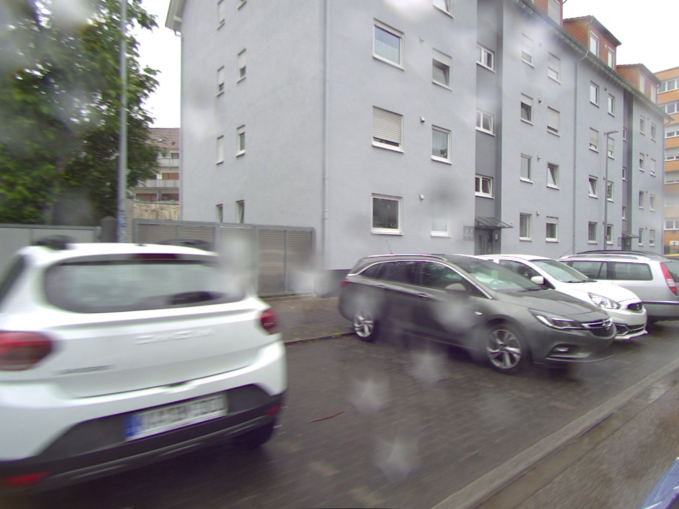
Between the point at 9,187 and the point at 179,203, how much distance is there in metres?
13.1

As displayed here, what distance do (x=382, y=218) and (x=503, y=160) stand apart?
7812mm

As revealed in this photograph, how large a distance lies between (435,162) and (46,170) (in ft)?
38.7

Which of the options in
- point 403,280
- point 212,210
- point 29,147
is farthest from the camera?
point 212,210

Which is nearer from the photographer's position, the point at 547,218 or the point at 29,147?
the point at 29,147

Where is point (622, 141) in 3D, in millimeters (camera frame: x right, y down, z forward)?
(19269, -7345, 27893)

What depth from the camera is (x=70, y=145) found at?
8.63 meters

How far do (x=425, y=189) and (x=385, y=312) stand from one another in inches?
360

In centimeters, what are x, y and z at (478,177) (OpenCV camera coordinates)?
(648, -343, 1937)

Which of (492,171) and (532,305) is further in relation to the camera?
(492,171)

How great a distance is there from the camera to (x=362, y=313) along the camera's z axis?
7.48m

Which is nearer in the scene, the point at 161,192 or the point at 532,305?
the point at 532,305

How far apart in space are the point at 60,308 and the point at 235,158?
1490 centimetres

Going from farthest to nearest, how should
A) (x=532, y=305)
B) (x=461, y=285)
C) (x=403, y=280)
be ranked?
(x=403, y=280) → (x=461, y=285) → (x=532, y=305)

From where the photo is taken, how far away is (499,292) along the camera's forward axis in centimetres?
544

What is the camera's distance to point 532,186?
792 inches

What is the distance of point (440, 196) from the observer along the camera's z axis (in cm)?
1568

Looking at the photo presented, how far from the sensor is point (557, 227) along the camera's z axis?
72.4 ft

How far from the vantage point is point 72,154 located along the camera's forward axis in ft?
32.7

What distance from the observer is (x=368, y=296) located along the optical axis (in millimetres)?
7271

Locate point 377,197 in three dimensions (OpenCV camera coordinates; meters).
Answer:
(1.30, -1.83, 14.03)

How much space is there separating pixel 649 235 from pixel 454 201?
24812 mm

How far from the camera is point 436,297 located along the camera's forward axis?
617cm
